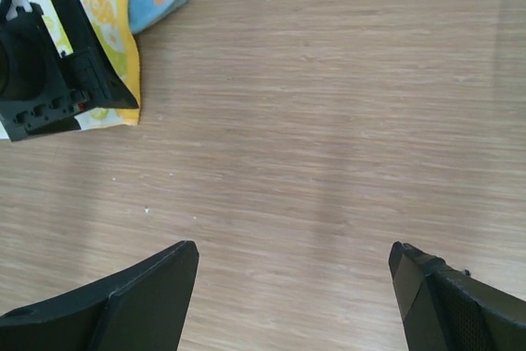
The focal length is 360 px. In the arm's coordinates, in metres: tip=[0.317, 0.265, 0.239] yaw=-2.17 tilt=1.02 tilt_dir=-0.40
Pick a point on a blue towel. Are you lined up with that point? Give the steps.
Blue towel: pixel (151, 4)
Going straight down, the gripper lands at: (362, 252)
Error right in the picture ≈ -0.238 m
Error up in the picture ≈ 0.289 m
Picture right, in the arm's axes = (cos(yaw), sin(yaw)) = (cos(-2.17), sin(-2.17)) = (-0.564, -0.826)
Picture up, in the arm's axes = (-sin(yaw), cos(yaw)) = (0.826, -0.564)
Move = error right × picture right + error up × picture up = -0.238 × (-0.564, -0.826) + 0.289 × (0.826, -0.564) = (0.373, 0.034) m
New position = tip + move = (0.317, 0.265) + (0.373, 0.034) = (0.690, 0.299) m
Distance to move = √(0.373² + 0.034²) = 0.375 m
Lined up (within 0.02 m)? 0.375 ≥ 0.02, so no
